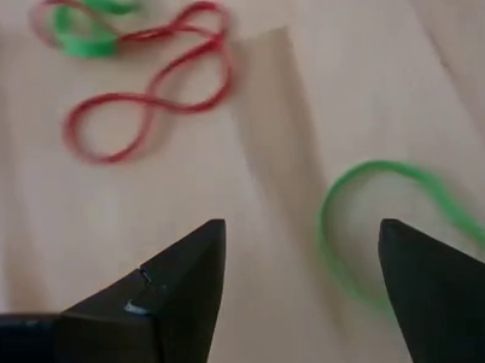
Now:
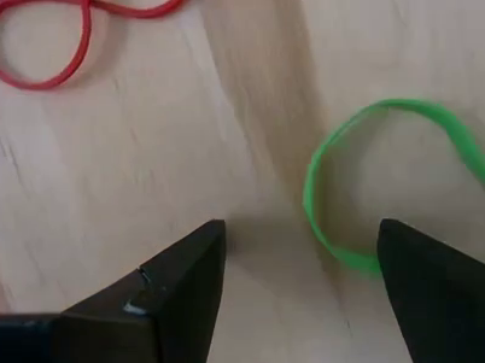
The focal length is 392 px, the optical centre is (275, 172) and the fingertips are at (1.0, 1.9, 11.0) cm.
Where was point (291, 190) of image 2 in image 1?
[297, 235]
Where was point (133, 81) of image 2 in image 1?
[178, 157]
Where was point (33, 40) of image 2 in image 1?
[107, 127]
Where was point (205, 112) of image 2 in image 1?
[232, 179]
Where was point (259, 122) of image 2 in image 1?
[274, 184]
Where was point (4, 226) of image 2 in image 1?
[62, 264]
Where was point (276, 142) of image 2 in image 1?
[287, 198]
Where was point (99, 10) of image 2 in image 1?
[157, 106]
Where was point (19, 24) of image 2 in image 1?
[100, 116]
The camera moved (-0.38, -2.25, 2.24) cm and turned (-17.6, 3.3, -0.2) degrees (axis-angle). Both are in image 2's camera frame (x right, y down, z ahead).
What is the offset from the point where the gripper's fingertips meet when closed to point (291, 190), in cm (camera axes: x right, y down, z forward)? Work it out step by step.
Same point in image 1: (297, 235)
Lens distortion: small
Corrected for the turn = (297, 235) rotated by (17.6, -3.3, 0.2) degrees = (274, 114)
Disparity in y = 114 - 190 = -76 px
Pixels from centre = 114 - 172 = -58 px
Depth = (focal length * move down - pixels from centre * move ahead) / disparity = (392 * (-2.25) - (-58) * 2.24) / (-76) = (-882 - (-129.92)) / (-76) = -752.08 / (-76) = 9.9 cm
Right of the camera = (x - centre x) * depth / focal length = (291 - 275) * 9.9 / 392 = 0.4 cm
Down from the camera = (y - centre y) * depth / focal length = (190 - 172) * 9.9 / 392 = 0.5 cm
From the fingertips = (right, down, depth) - fingertips = (0.4, 0.5, 9.9) - (1.0, 1.9, 11.0) = (-0.6, -1.4, -1.1) cm
Between the fingers? maybe
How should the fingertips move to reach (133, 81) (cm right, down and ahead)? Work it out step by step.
Same point in image 1: (178, 157)
Lens distortion: small
Corrected for the turn = (178, 157) rotated by (17.6, -3.3, 0.2) degrees = (147, 29)
Disparity in y = 29 - 81 = -52 px
Pixels from centre = 29 - 172 = -143 px
Depth = (focal length * move down - pixels from centre * move ahead) / disparity = (392 * (-2.25) - (-143) * 2.24) / (-52) = (-882 - (-320.32)) / (-52) = -561.68 / (-52) = 10.8 cm
Right of the camera = (x - centre x) * depth / focal length = (133 - 275) * 10.8 / 392 = -3.9 cm
Down from the camera = (y - centre y) * depth / focal length = (81 - 172) * 10.8 / 392 = -2.5 cm
From the fingertips = (right, down, depth) - fingertips = (-3.9, -2.5, 10.8) - (1.0, 1.9, 11.0) = (-4.9, -4.4, -0.2) cm
Between the fingers? no
